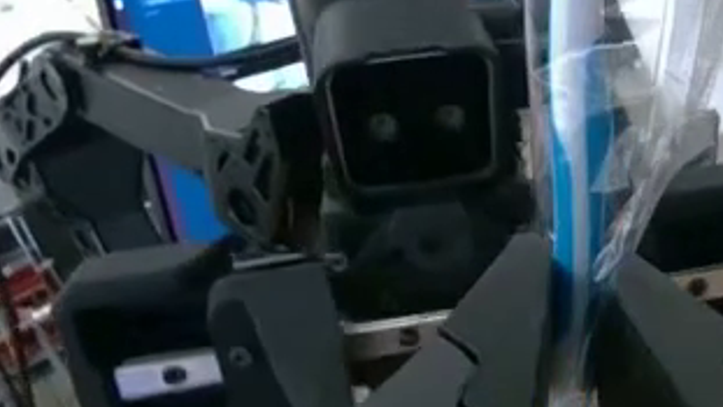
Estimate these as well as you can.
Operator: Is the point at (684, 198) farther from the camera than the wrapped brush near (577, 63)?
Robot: Yep.
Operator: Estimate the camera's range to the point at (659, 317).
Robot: Its depth is about 7.7 cm.
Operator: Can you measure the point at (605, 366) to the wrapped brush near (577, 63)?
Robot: About 3.6 cm apart.
